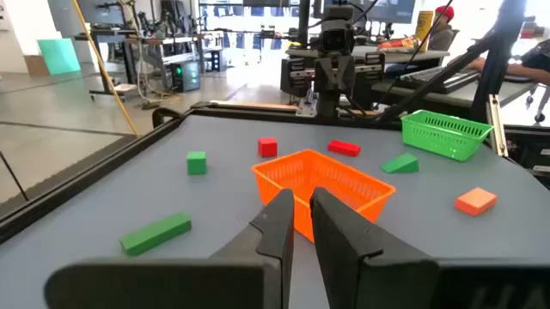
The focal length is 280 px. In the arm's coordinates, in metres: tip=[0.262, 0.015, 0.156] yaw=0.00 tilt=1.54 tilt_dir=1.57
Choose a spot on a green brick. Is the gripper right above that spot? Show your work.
Green brick: at (163, 230)
Where the gripper would land: below the picture
Gap right in the picture ≈ -0.138 m
Gap up in the picture ≈ 0.170 m
Picture right, in the arm's axes = (cos(yaw), sin(yaw)) = (cos(0.00), sin(0.00)) = (1.000, 0.000)
Picture up, in the arm's axes = (-sin(yaw), cos(yaw)) = (0.000, 1.000)
Move = gap right × picture right + gap up × picture up = -0.138 × (1.000, 0.000) + 0.170 × (0.000, 1.000) = (-0.138, 0.170) m
New position = tip + move = (0.262, 0.015) + (-0.138, 0.170) = (0.124, 0.185) m
Length of the move = √((-0.138)² + 0.170²) = 0.219 m
Lined up (within 0.02 m)? 0.219 ≥ 0.02, so no
